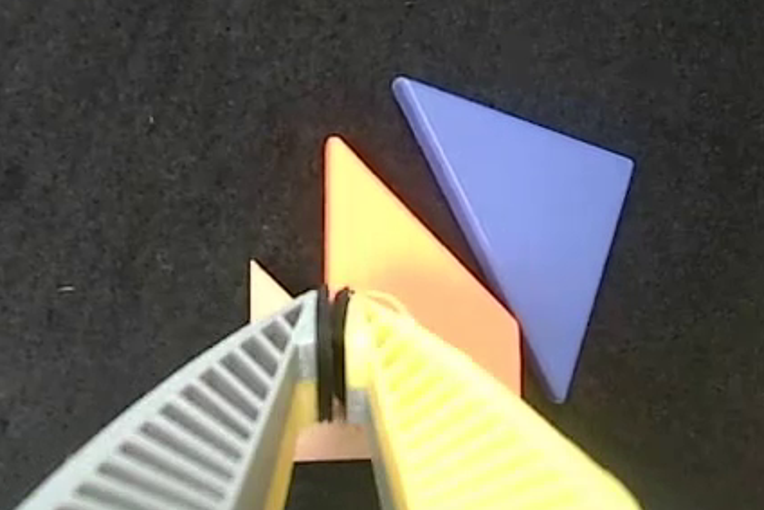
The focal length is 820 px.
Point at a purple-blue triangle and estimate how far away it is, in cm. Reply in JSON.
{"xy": [536, 195], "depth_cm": 15.1}
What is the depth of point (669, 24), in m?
0.168
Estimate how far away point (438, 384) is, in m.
0.106
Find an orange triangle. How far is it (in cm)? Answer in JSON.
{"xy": [379, 249], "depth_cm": 14.7}
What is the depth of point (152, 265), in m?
0.149
